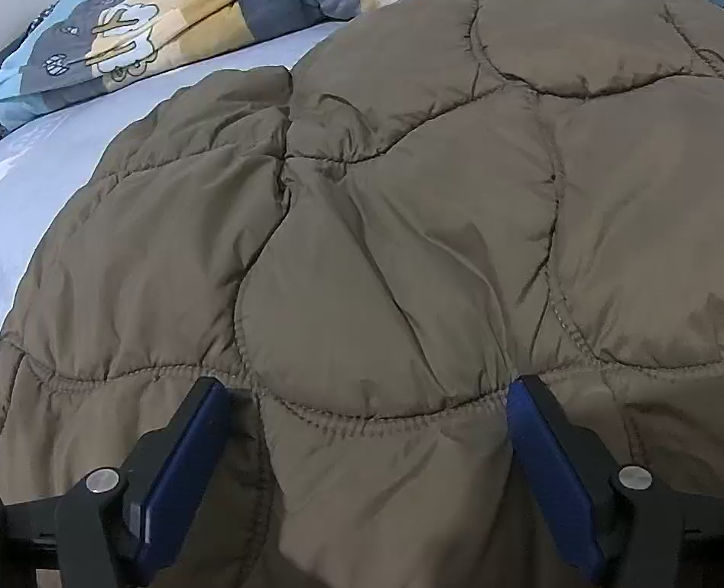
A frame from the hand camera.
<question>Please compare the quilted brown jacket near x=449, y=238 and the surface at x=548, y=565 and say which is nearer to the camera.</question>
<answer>Closer: the surface at x=548, y=565</answer>
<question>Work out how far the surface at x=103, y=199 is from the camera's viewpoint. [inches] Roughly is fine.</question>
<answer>Approximately 7 in.</answer>
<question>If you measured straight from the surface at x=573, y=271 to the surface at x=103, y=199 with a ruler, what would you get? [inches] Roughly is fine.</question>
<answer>They're about 7 in apart.</answer>
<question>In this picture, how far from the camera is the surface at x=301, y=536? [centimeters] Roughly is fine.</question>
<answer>10 cm.</answer>
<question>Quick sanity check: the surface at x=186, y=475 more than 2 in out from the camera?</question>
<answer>Yep.</answer>
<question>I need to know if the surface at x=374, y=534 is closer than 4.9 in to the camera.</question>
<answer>Yep.</answer>
